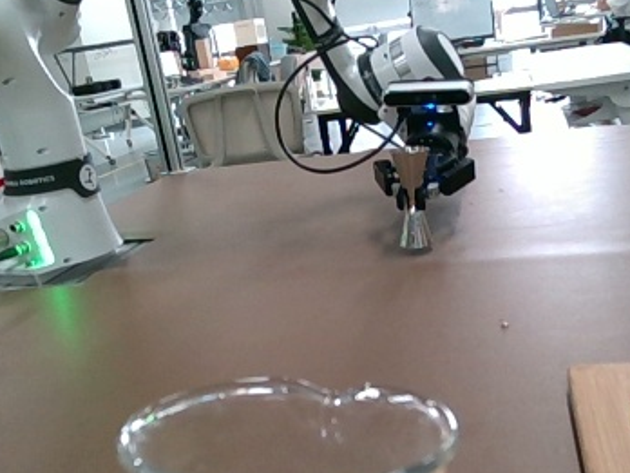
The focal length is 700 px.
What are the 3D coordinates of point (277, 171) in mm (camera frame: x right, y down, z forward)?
(-76, -138, 1512)

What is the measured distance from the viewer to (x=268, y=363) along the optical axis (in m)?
0.62

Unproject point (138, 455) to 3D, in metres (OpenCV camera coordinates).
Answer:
(-0.029, 0.036, 0.115)

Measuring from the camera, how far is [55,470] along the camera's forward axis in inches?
20.11

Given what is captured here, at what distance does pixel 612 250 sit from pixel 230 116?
201.3 centimetres

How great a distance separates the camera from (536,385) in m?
0.51

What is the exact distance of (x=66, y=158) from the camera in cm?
98.8

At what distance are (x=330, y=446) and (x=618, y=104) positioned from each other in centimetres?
260.3

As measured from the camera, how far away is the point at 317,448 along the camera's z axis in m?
0.13

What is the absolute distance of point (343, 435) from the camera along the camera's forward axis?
0.443 feet

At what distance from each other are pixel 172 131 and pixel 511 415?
1.35 metres

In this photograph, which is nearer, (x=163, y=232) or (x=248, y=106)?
(x=163, y=232)

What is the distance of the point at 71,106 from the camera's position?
1.00 metres

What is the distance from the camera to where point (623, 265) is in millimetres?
705

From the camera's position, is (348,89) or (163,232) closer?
(348,89)

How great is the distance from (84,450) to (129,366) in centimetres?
13.8

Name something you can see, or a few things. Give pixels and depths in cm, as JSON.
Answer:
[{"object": "jigger", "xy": [410, 198], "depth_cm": 84.5}]

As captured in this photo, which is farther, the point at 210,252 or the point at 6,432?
the point at 210,252
